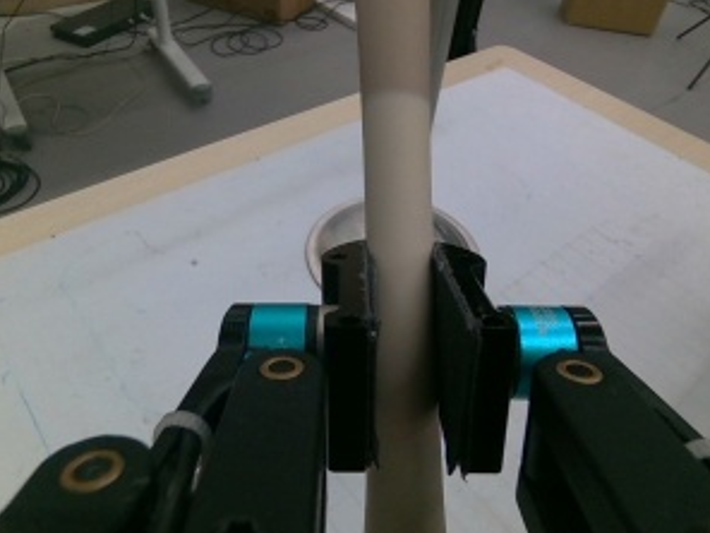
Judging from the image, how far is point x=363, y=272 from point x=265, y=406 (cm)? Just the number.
4
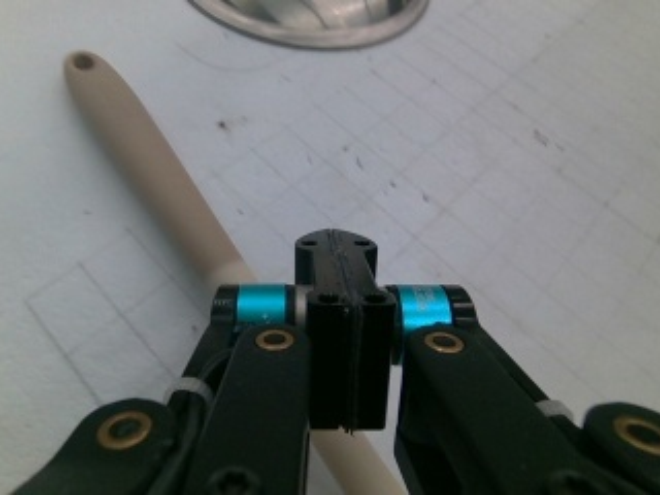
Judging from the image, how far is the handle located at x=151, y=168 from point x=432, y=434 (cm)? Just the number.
14
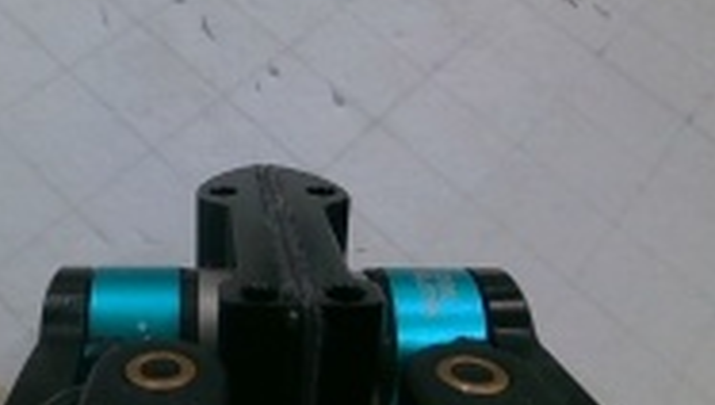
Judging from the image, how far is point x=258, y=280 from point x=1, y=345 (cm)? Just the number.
7
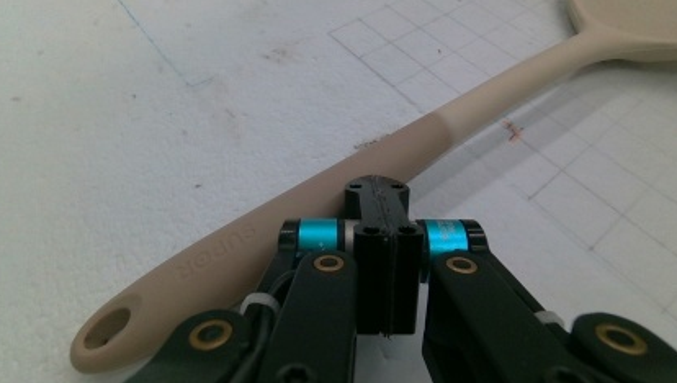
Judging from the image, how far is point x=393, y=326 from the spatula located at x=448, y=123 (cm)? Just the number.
8
